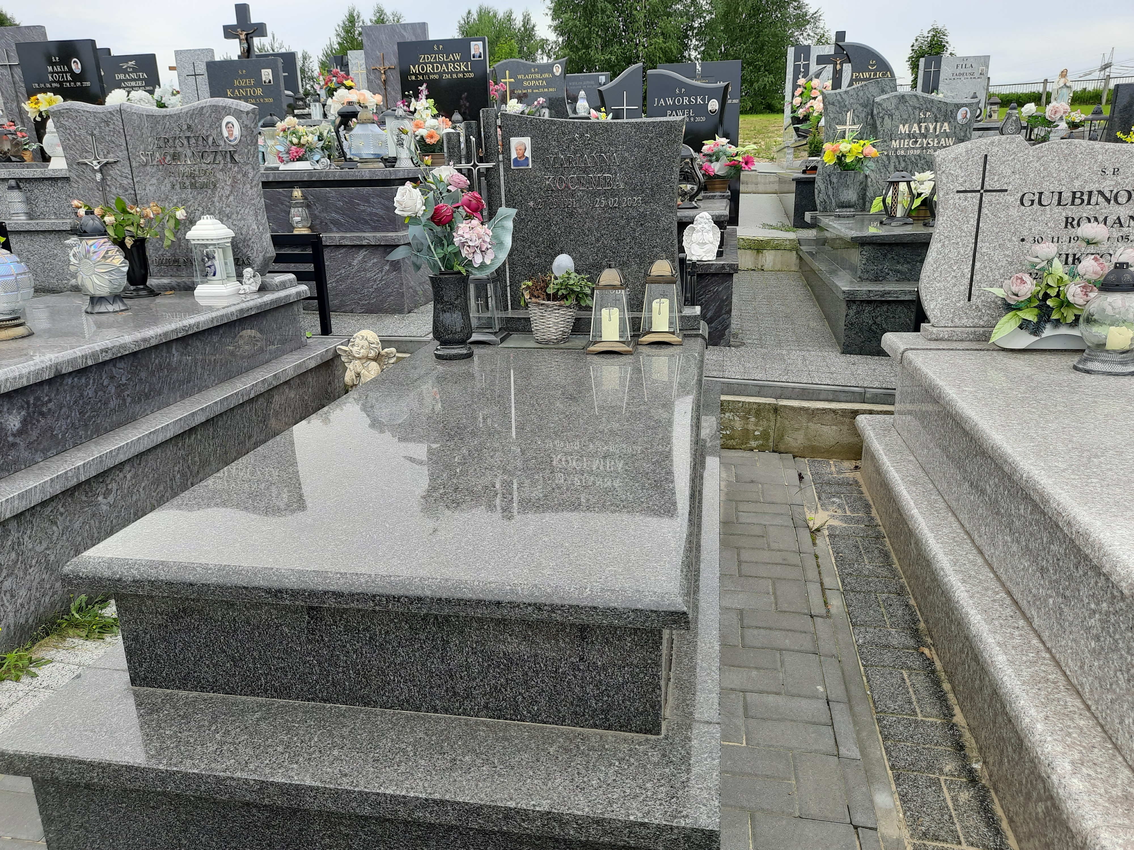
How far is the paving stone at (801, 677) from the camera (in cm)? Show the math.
Opposite edges: (803, 652), (803, 696)
Real span ≈ 11.5 cm
Span in the image = 696 - 652 = 44 px
Focal length ≈ 820 px
Depth = focal length × real span / span in the image = 820 × 11.5 / 44 = 214.3 cm
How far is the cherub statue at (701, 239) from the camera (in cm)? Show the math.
Opposite edges: (702, 211), (702, 260)
Real span ≈ 26.5 cm
Span in the image = 260 - 211 = 49 px
Depth = focal length × real span / span in the image = 820 × 26.5 / 49 = 443.5 cm
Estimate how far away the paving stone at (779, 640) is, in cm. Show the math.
Opposite edges: (742, 637), (814, 643)
Real span ≈ 20.4 cm
Span in the image = √((814 - 742)² + (643 - 637)²) = 72 px
Depth = focal length × real span / span in the image = 820 × 20.4 / 72 = 232.3 cm
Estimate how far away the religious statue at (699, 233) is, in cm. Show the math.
Opposite edges: (701, 211), (701, 261)
Real span ≈ 26.5 cm
Span in the image = 261 - 211 = 50 px
Depth = focal length × real span / span in the image = 820 × 26.5 / 50 = 434.6 cm
